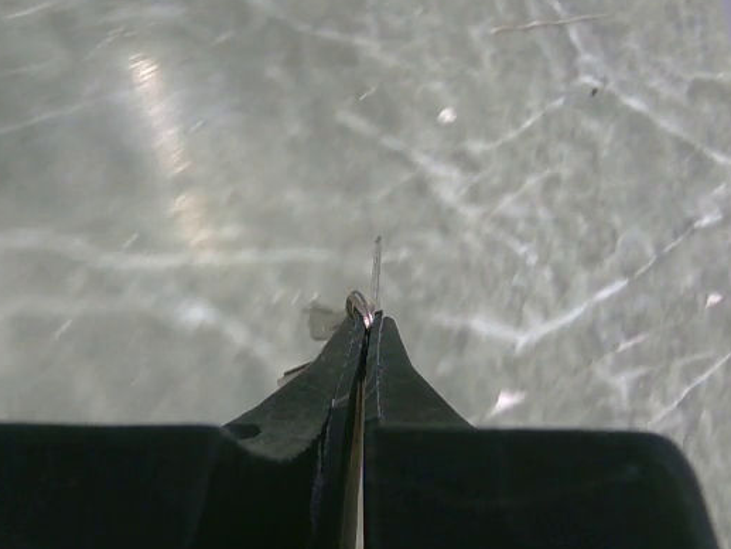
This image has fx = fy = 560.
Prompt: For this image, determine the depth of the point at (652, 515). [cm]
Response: About 3.0 cm

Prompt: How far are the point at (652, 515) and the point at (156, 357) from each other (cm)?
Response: About 26.9 cm

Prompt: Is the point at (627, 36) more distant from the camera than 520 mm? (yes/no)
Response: No

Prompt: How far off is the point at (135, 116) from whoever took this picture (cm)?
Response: About 27.0 cm

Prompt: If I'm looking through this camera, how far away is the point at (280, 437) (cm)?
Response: About 7.2 cm

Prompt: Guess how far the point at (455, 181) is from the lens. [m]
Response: About 0.331 m

